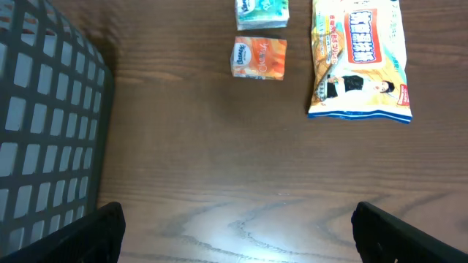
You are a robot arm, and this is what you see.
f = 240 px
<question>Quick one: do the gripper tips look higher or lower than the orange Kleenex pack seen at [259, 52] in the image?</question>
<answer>lower</answer>
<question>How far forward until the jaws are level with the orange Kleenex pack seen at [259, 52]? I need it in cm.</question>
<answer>27.0 centimetres</answer>
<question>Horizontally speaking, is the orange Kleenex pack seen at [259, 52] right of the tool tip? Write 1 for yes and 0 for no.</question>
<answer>1</answer>
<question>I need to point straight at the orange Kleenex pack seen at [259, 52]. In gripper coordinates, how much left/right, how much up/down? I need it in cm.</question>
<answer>3.2 centimetres right; 2.7 centimetres up</answer>
